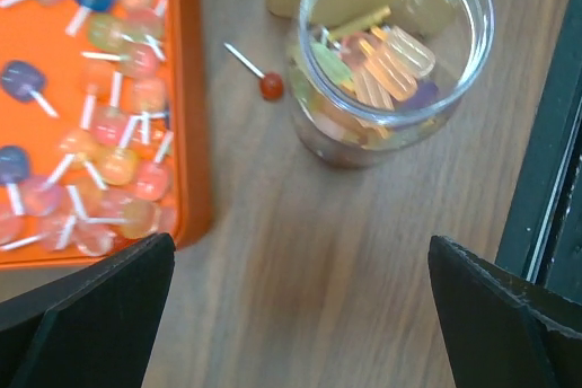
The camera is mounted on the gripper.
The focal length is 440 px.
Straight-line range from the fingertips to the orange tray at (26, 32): 22.6 cm.
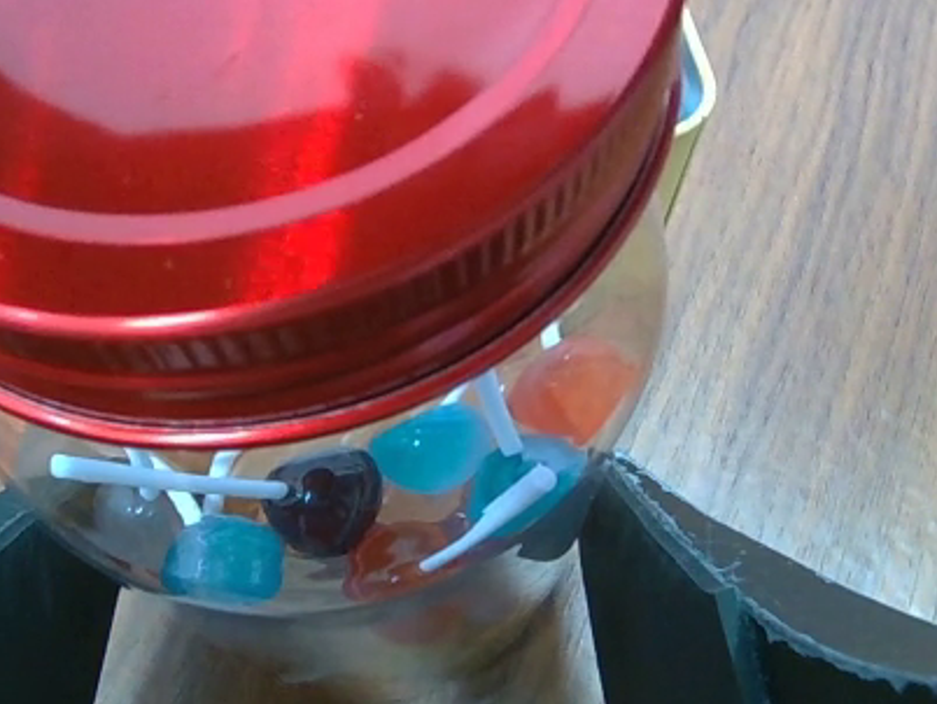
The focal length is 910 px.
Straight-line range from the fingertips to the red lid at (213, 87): 10.3 cm.
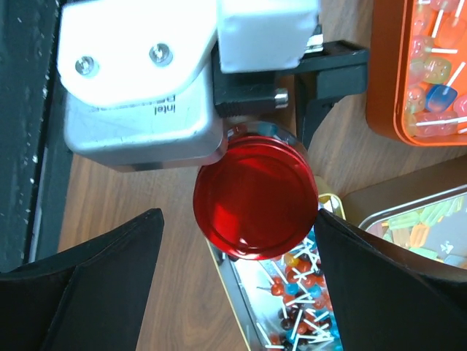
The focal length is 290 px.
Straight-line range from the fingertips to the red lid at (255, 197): 1.5 cm.
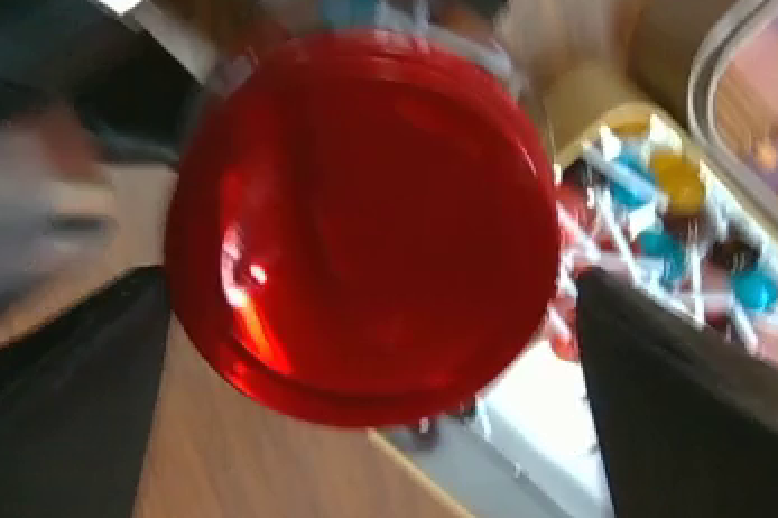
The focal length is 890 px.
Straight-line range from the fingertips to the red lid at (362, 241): 2.0 cm.
